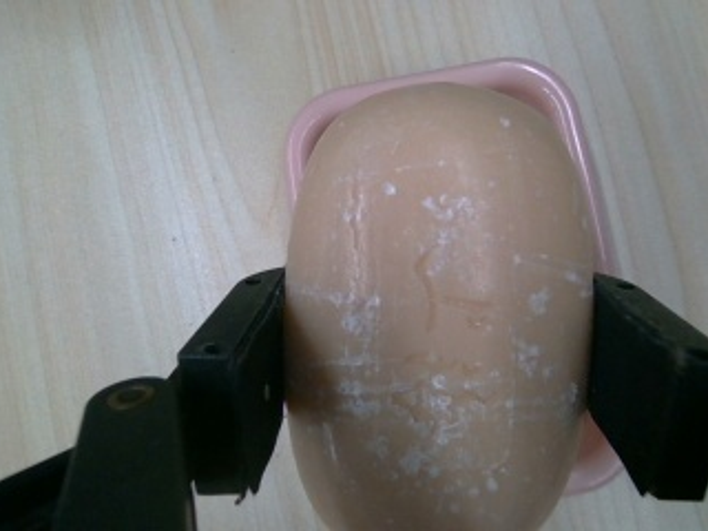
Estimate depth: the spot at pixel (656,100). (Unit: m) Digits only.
0.16
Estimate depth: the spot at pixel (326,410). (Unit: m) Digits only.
0.08
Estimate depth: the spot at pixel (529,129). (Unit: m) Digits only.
0.08
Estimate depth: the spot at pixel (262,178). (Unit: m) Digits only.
0.17
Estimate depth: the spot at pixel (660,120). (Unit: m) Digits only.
0.16
